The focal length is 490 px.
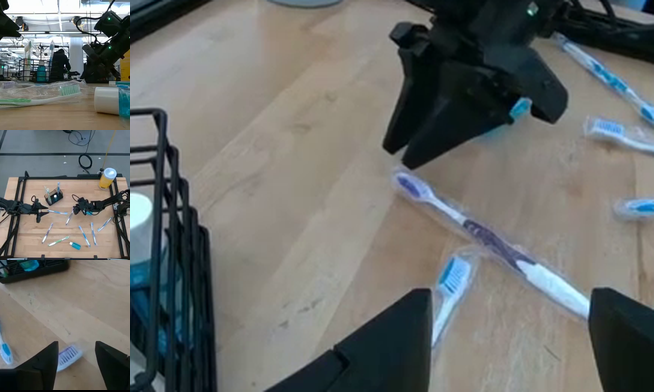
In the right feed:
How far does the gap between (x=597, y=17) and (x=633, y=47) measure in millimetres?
65

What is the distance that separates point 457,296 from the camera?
301 millimetres

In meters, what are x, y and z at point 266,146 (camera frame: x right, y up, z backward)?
(-0.098, 0.039, -0.408)

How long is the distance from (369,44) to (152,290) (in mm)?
422

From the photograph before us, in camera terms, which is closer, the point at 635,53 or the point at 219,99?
the point at 219,99

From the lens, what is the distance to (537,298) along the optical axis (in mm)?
309

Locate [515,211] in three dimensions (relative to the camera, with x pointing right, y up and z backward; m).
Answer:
(0.095, -0.012, -0.368)

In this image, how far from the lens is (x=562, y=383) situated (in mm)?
264

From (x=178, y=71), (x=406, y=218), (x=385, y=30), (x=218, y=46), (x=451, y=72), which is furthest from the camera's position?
(x=385, y=30)

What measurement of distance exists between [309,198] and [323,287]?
0.08m

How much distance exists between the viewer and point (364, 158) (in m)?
0.41

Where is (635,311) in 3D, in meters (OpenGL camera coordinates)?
(0.045, -0.022, -0.085)

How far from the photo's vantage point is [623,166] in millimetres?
420

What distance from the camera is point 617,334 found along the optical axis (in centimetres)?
8.4

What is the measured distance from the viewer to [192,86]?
1.515 feet

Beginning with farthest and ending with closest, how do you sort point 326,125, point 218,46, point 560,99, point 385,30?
point 385,30
point 218,46
point 326,125
point 560,99

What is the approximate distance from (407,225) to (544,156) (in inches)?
6.05

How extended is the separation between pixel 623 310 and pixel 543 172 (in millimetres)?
336

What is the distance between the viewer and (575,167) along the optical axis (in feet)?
1.36

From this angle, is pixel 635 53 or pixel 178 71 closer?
pixel 178 71

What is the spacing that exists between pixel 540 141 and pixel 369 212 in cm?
18.2

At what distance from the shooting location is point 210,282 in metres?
0.30

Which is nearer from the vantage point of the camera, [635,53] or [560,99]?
[560,99]
